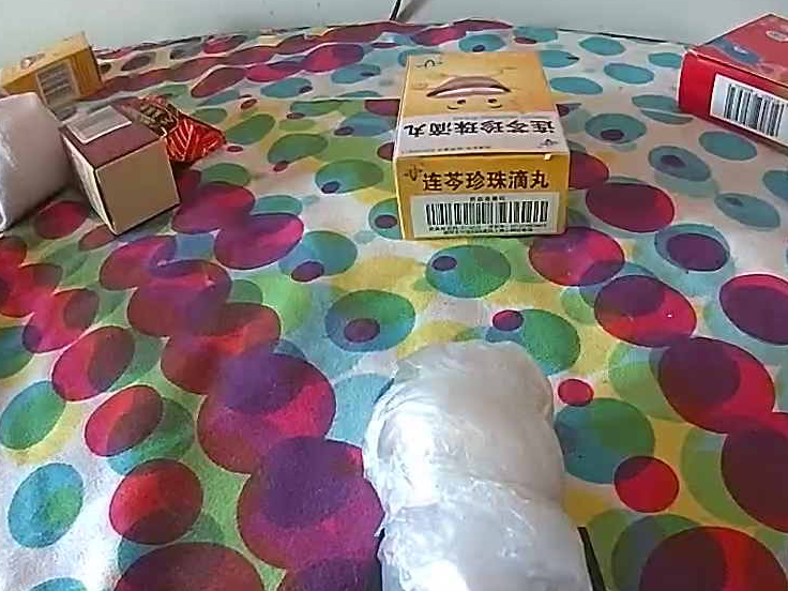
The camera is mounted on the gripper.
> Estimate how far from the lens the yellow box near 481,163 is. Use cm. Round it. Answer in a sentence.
The z-distance from the camera to the yellow box near 481,163 is 18 centimetres.
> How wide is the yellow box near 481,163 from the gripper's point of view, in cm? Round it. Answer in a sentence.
In reality, the yellow box near 481,163 is 5 centimetres wide.
